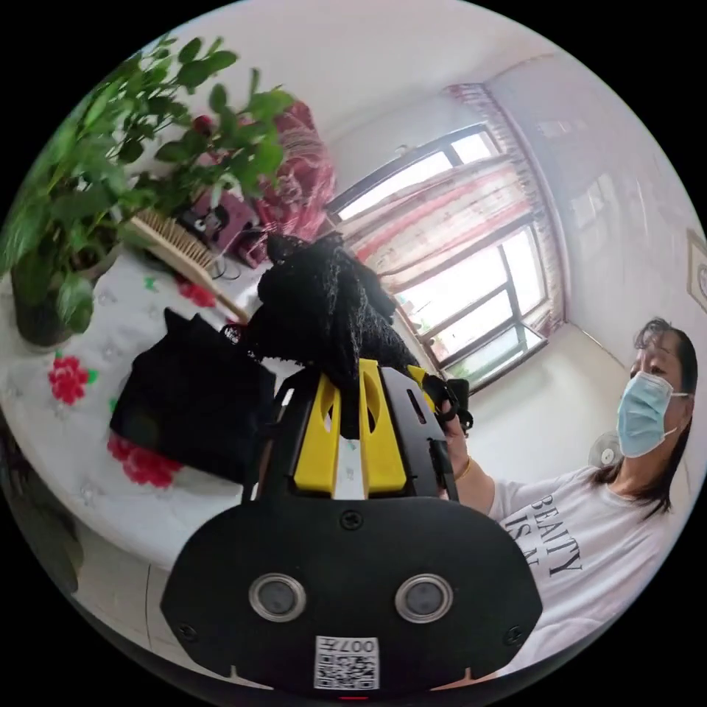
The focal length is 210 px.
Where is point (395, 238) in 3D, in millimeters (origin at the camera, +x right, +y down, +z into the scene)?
(369, -1158, 1773)

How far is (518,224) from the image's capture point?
1549 mm

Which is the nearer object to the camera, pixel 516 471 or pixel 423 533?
pixel 423 533

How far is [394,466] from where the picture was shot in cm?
6.7

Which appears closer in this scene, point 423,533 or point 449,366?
point 423,533

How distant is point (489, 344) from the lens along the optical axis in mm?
2768

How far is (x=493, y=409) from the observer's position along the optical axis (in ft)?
8.142

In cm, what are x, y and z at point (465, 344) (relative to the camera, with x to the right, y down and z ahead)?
(167.4, -22.8, 291.8)

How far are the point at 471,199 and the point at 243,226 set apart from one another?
81.59 inches

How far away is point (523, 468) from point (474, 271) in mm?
2495

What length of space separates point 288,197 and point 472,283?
2443 millimetres

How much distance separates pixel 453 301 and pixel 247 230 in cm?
255.5

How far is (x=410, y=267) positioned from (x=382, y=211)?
0.614 meters

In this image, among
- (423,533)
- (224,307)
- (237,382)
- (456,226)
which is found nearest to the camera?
(423,533)

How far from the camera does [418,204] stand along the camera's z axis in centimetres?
157.9

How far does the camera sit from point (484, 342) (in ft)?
9.075

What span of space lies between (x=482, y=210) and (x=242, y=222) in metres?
2.151

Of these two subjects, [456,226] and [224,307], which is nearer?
[224,307]

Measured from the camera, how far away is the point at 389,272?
1.922 metres

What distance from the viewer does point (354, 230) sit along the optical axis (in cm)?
178.1

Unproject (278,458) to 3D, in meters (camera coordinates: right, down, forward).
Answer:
(-0.028, 0.035, 0.066)

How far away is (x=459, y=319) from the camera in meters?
2.669

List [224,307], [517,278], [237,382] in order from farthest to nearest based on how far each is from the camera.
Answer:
1. [517,278]
2. [224,307]
3. [237,382]
